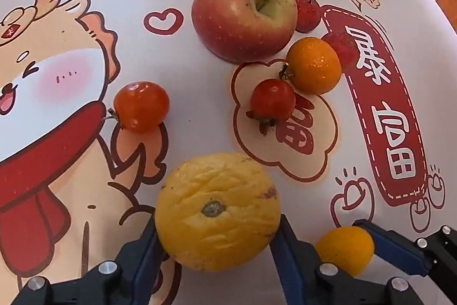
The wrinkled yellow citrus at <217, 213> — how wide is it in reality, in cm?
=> The physical width of the wrinkled yellow citrus at <217, 213> comes out to 5 centimetres.
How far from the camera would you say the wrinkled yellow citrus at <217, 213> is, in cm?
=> The wrinkled yellow citrus at <217, 213> lies at roughly 8 centimetres from the camera.
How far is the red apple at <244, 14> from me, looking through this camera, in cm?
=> The estimated depth of the red apple at <244, 14> from the camera is 11 centimetres.
